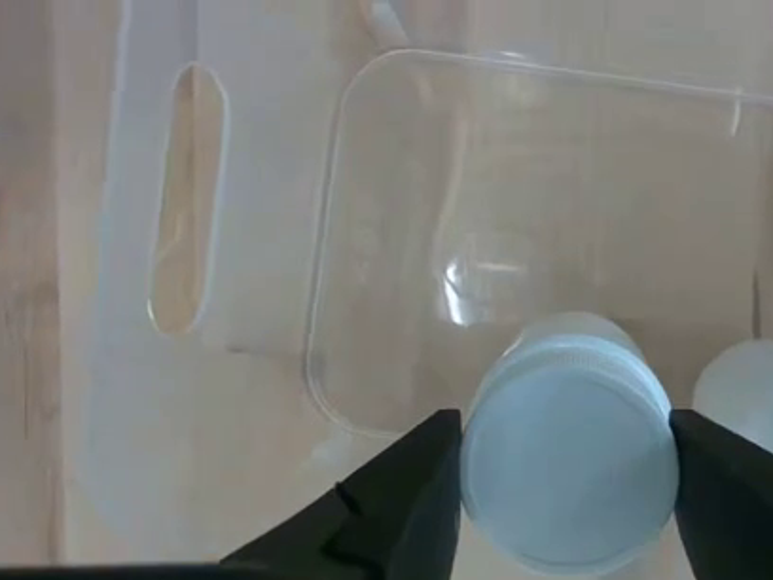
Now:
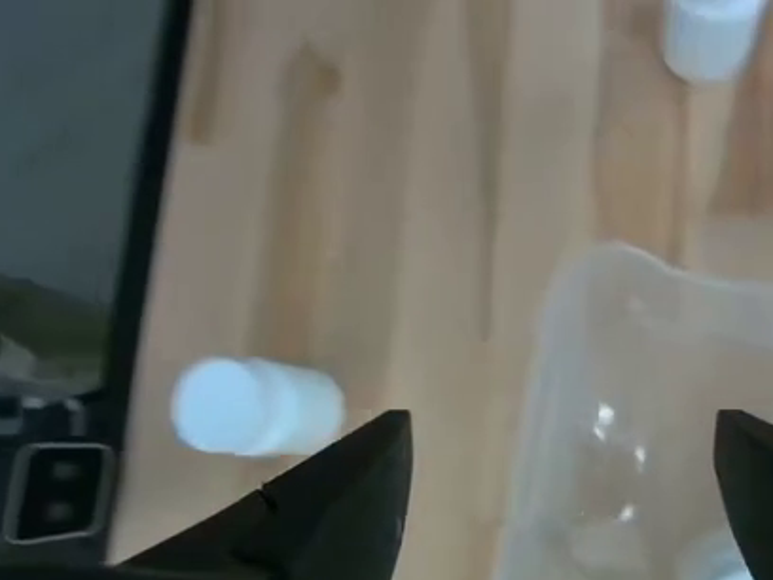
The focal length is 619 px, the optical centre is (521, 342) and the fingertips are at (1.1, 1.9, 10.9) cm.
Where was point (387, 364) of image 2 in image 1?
[51, 143]
